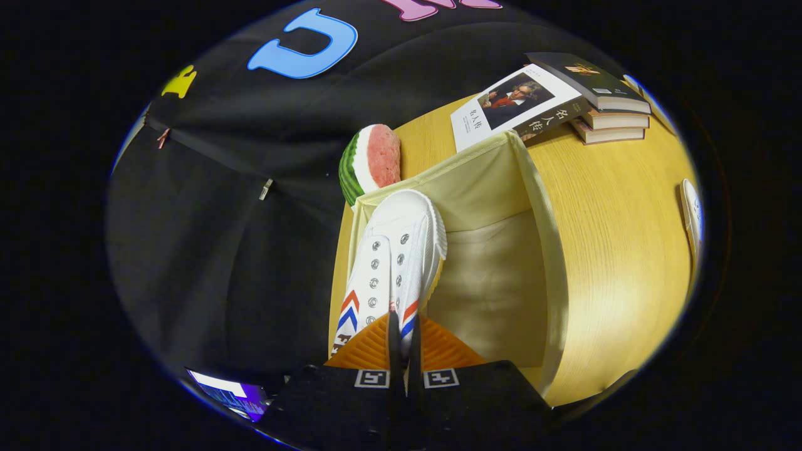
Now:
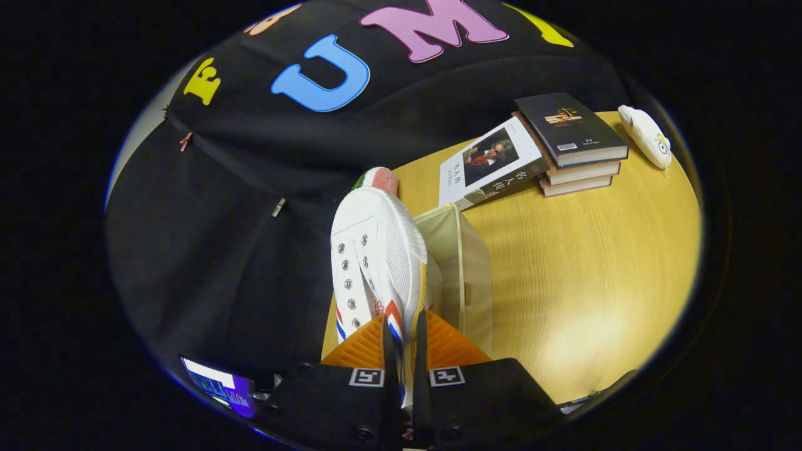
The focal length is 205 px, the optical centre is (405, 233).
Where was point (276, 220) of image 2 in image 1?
[264, 204]
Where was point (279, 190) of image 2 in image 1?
[264, 170]
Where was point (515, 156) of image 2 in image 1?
[548, 95]
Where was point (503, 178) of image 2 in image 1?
[540, 117]
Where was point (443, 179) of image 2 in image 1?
[457, 128]
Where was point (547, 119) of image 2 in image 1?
[568, 68]
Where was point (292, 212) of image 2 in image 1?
[281, 192]
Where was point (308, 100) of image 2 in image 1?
[289, 69]
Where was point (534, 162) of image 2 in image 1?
[573, 101]
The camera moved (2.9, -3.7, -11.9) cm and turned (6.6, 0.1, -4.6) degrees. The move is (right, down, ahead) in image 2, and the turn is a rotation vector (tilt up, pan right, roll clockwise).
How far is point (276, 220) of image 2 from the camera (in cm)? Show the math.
Match in image 1: (264, 204)
Lens distortion: too large to triangulate
Estimated depth ≈ 91.8 cm
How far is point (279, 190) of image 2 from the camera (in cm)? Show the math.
Match in image 1: (264, 170)
Lens distortion: too large to triangulate
Estimated depth ≈ 87.6 cm
